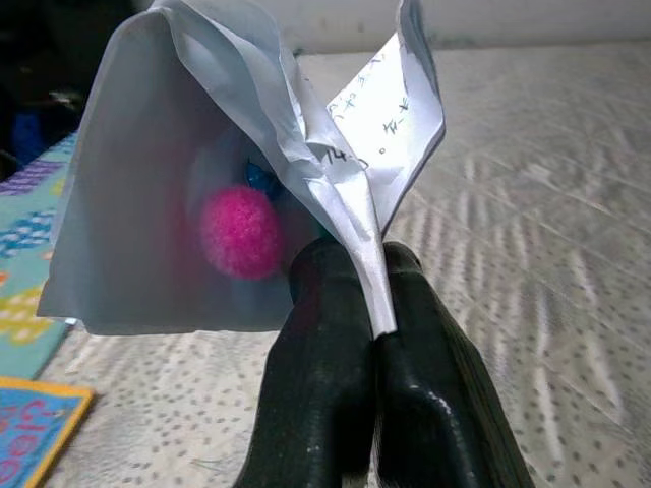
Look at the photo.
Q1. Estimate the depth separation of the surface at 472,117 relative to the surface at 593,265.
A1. 0.337 m

